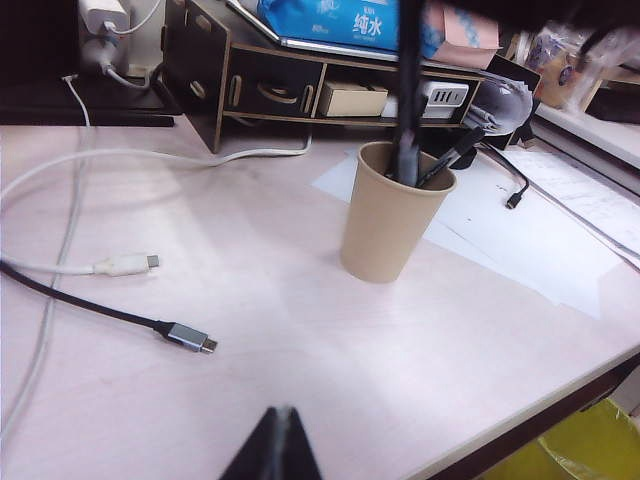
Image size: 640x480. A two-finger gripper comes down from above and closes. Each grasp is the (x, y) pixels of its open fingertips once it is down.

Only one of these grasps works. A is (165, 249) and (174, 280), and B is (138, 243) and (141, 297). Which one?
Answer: B

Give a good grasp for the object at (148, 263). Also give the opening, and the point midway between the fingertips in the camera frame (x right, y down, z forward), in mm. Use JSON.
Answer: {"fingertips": [[122, 254], [129, 286]], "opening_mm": 33, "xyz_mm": [-133, 19, 299]}

